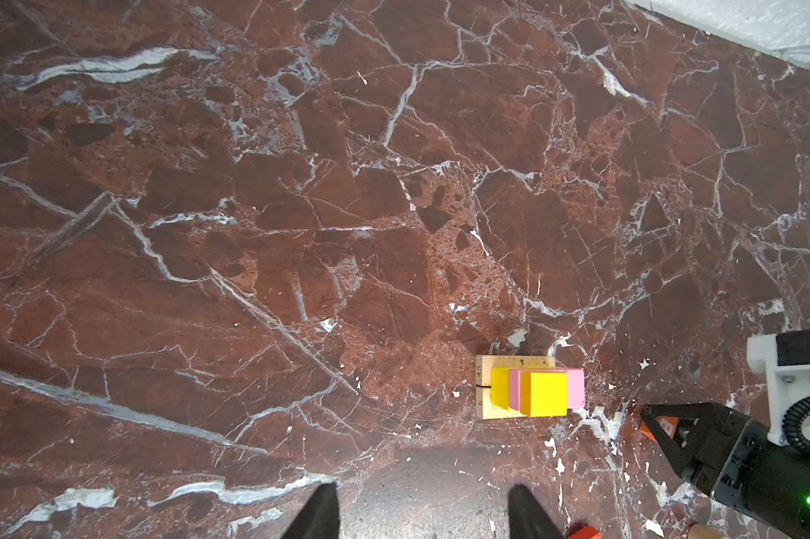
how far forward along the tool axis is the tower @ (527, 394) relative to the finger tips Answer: Around 0.137 meters to go.
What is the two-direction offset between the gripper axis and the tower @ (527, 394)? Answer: The gripper should go 0.074 meters right and 0.076 meters down.
